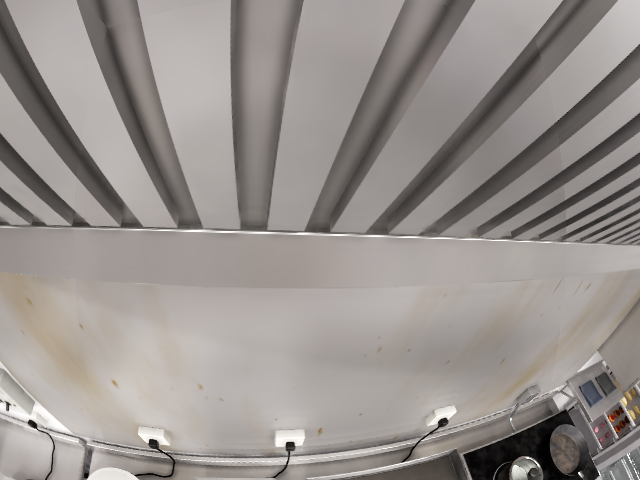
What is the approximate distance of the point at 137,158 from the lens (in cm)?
12.4

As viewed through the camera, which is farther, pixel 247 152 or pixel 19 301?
pixel 19 301

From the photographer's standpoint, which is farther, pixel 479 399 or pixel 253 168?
pixel 479 399

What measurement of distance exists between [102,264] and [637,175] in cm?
43.3

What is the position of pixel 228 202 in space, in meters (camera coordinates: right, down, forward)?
(-0.052, -0.021, 0.173)

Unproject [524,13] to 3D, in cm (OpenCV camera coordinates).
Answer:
(6.0, -6.6, 6.1)

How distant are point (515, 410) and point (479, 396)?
0.448m

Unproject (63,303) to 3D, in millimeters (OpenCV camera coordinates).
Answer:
(-450, 111, 413)

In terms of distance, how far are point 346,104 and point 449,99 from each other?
39 mm

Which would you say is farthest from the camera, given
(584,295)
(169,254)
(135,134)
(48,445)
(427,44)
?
(48,445)

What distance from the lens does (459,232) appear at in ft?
0.781

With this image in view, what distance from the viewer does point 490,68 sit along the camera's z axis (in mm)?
84

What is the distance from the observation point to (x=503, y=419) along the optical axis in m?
1.192

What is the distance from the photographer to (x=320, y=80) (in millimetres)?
94

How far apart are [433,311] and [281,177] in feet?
1.615

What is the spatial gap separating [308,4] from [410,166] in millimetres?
96

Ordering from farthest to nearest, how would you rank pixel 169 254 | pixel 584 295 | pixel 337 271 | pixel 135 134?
1. pixel 584 295
2. pixel 337 271
3. pixel 169 254
4. pixel 135 134

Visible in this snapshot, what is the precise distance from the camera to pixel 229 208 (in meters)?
0.181

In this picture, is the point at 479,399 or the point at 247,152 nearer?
the point at 247,152

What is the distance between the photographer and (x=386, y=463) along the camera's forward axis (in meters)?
1.022

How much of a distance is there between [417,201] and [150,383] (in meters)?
0.678

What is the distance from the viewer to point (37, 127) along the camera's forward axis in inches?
3.51

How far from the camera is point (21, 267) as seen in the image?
8.31 inches
